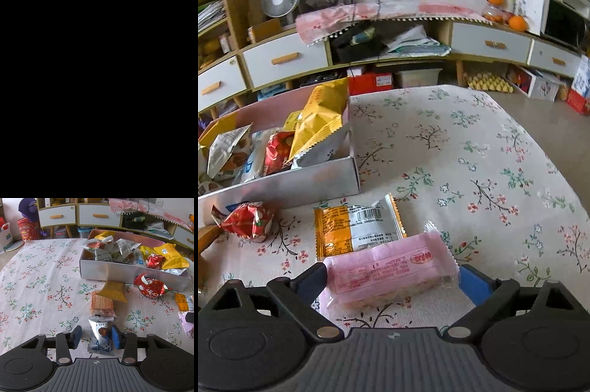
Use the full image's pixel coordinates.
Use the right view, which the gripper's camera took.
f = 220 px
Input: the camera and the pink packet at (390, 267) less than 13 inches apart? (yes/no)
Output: Yes
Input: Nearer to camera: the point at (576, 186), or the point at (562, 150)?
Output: The point at (576, 186)
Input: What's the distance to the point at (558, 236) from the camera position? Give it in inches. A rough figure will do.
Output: 7 inches
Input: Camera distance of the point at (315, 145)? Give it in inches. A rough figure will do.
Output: 7 inches
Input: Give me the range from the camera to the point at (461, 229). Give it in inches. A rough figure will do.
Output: 7 inches
